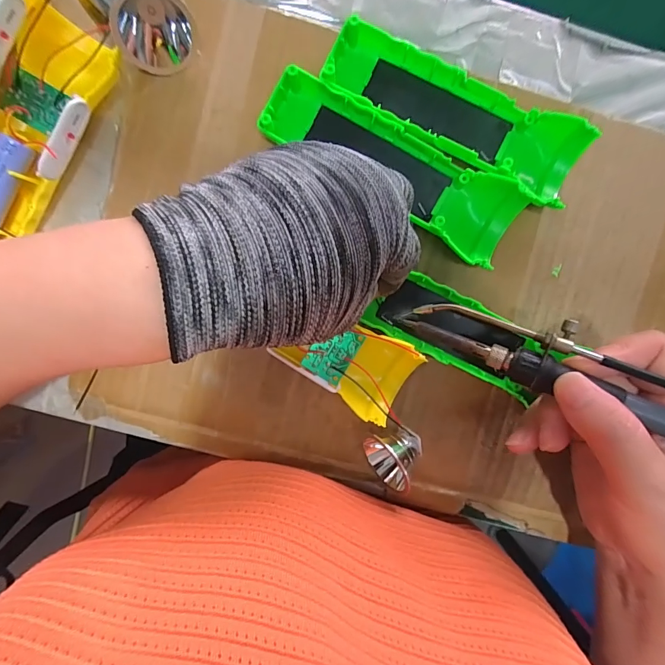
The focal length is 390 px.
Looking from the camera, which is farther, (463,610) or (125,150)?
(125,150)

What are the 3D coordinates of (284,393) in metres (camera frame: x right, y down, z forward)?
(-0.032, 0.040, 0.259)

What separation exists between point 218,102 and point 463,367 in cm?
22.6

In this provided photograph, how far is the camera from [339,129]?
244 millimetres

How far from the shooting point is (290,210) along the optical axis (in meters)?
0.143

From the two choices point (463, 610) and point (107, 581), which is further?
point (463, 610)

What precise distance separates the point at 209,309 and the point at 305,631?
0.131m

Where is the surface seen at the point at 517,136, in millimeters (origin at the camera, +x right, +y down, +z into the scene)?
(116, -123, 241)

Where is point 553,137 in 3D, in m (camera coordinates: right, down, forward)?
(0.135, -0.119, 0.236)

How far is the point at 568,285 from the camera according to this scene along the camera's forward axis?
259mm

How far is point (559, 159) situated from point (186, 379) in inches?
10.93

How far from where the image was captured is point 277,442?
0.858ft

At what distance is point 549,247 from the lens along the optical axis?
0.258 m

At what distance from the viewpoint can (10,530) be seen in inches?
17.29

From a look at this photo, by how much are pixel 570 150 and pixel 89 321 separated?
0.901 ft

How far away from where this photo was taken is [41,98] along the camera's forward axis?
0.218m

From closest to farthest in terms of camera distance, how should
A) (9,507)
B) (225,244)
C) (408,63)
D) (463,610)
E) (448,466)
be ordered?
(225,244) < (463,610) < (408,63) < (448,466) < (9,507)

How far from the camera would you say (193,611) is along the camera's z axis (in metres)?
0.149

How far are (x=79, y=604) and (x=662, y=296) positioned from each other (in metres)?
0.363

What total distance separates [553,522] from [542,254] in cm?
18.8

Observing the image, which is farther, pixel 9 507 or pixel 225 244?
pixel 9 507

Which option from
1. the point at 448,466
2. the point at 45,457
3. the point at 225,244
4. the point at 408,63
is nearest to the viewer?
the point at 225,244

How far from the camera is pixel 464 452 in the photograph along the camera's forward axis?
0.266 meters
